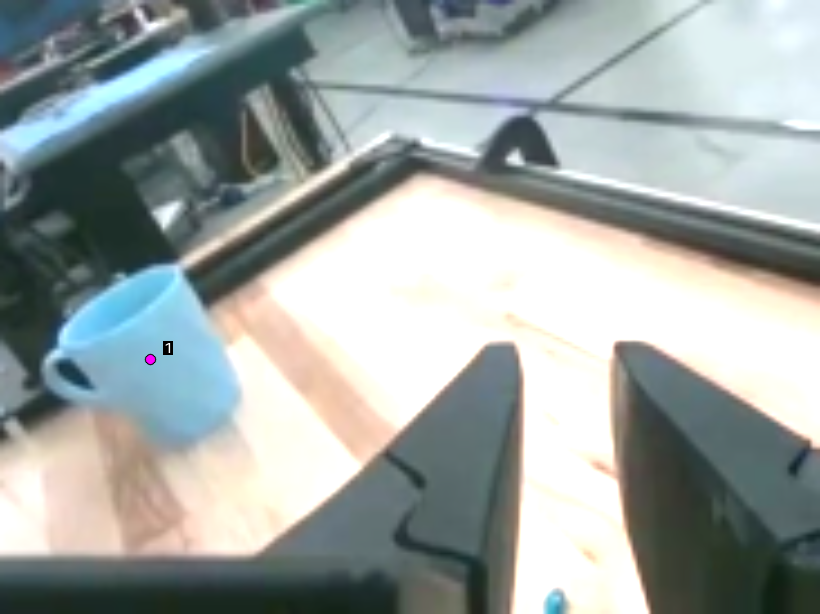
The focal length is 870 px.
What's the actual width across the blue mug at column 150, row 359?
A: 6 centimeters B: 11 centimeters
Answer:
B
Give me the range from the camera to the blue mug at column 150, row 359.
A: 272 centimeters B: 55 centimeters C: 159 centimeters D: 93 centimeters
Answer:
B
